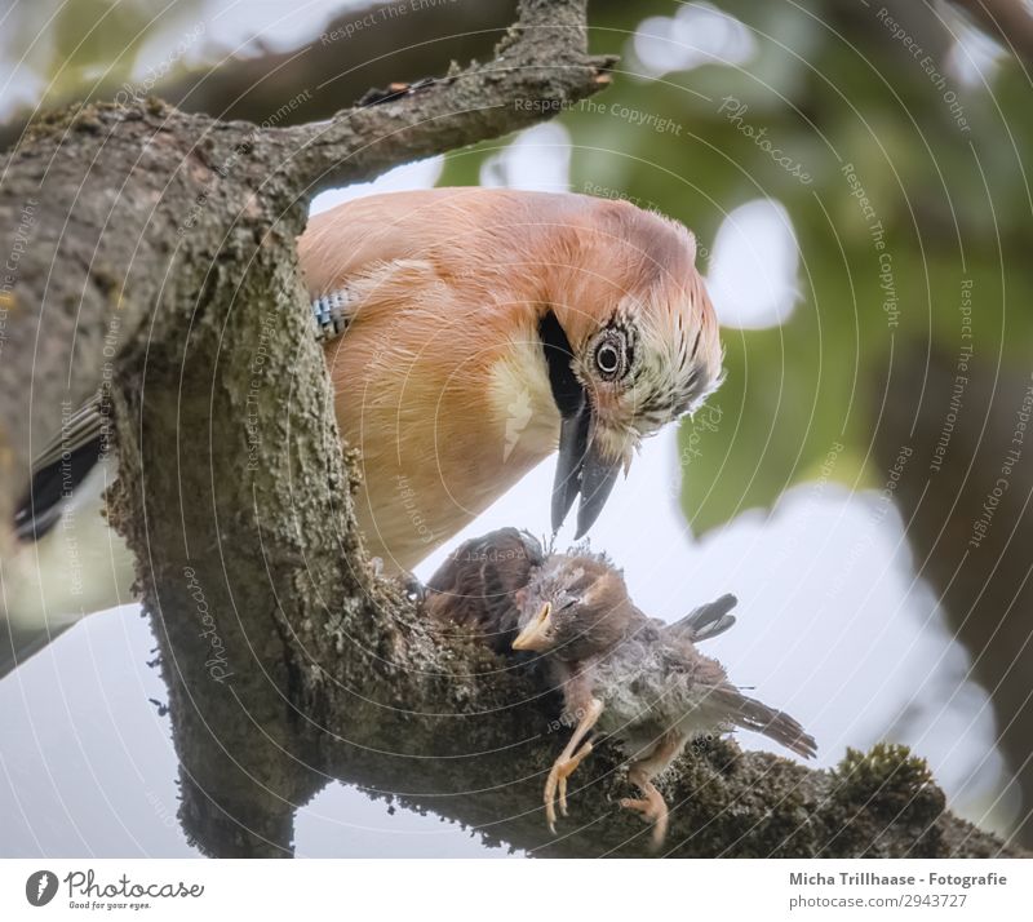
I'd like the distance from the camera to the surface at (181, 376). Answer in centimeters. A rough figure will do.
28 centimeters.
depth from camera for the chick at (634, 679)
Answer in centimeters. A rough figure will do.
34 centimeters.
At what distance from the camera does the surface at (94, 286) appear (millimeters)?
256 millimeters.
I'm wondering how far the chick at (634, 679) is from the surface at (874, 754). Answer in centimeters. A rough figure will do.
6 centimeters.
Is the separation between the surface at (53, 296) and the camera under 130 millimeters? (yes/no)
No.
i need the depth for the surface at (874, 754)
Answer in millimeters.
356 millimeters.
